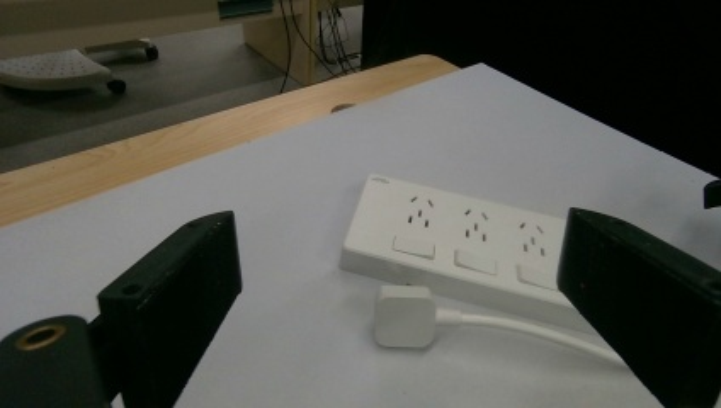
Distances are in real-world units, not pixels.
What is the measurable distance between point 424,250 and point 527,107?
1.081ft

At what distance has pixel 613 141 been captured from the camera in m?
0.448

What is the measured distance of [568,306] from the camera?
24.1 centimetres

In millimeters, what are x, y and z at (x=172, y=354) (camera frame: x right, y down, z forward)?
(-36, 28, 69)

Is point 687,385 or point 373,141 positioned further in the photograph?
point 373,141

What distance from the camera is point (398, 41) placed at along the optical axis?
113.4 cm

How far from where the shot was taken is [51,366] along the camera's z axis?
0.168ft

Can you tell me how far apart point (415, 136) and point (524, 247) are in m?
0.183

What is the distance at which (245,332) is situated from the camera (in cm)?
23.0

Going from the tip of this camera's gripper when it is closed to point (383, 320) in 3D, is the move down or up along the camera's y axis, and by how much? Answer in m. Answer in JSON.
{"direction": "down", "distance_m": 0.062}

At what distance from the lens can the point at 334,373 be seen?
0.219 metres

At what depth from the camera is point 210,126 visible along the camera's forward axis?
0.414m

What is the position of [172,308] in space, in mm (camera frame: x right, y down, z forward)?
(-35, 19, 69)

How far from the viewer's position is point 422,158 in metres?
0.381

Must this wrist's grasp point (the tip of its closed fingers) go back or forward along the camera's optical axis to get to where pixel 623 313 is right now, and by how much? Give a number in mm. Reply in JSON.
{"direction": "back", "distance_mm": 35}

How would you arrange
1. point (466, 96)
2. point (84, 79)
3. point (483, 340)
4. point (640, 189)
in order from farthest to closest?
point (84, 79) > point (466, 96) > point (640, 189) > point (483, 340)

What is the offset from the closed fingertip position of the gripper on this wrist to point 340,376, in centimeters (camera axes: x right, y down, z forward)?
(-2.1, 9.4, 10.4)

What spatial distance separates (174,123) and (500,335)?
147.1 cm

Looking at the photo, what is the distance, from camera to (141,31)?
1.180 meters

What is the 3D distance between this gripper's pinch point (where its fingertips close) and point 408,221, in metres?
0.168

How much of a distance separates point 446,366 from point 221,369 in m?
0.135

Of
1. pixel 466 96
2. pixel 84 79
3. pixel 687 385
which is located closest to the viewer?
pixel 687 385

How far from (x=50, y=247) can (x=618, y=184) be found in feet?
1.671

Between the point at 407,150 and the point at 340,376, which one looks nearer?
the point at 340,376

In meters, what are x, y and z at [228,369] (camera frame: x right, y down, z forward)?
(-0.077, 0.096, 0.213)

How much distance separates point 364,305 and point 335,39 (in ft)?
6.360
